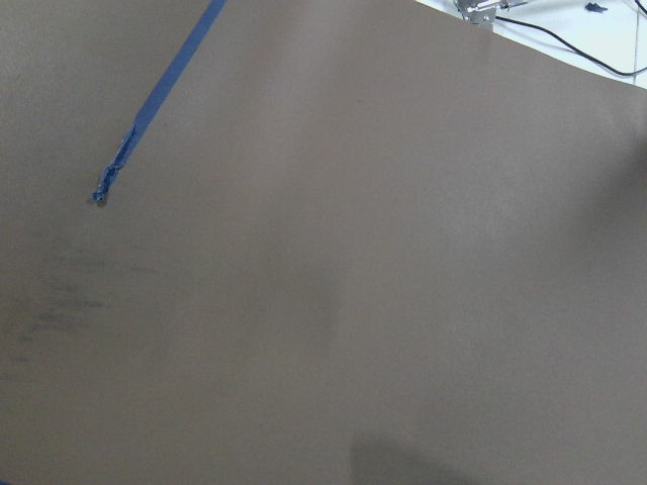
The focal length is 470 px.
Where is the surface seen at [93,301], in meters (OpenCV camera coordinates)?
(-0.122, 0.030, 0.249)

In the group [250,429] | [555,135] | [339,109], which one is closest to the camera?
[250,429]

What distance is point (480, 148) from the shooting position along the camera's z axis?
33.2cm

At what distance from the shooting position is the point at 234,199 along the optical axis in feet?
0.94

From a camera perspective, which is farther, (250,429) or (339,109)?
(339,109)

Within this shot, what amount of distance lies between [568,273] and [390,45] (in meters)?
0.21

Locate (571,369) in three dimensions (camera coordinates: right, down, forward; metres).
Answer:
(0.147, 0.074, 0.279)

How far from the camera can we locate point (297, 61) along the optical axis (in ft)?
1.09

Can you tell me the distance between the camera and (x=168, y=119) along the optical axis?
11.70 inches

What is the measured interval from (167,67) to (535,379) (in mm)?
302

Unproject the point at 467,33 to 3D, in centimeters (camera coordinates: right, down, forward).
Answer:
(11.4, -16.8, 37.2)

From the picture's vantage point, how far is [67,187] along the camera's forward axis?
27.0 cm

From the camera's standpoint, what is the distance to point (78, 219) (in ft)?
0.87

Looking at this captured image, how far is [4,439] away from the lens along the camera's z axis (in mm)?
220

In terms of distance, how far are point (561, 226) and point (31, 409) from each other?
0.33 m

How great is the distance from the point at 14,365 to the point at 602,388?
322 mm

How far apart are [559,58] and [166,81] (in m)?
0.45

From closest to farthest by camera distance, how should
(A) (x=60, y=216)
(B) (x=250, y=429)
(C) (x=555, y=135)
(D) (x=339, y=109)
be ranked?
(B) (x=250, y=429) → (A) (x=60, y=216) → (D) (x=339, y=109) → (C) (x=555, y=135)

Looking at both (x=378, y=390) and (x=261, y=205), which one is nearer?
(x=378, y=390)

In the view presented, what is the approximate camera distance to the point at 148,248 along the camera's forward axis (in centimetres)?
26.5

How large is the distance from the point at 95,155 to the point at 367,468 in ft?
0.77

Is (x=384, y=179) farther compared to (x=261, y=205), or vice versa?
(x=384, y=179)

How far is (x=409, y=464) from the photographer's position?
0.809 ft
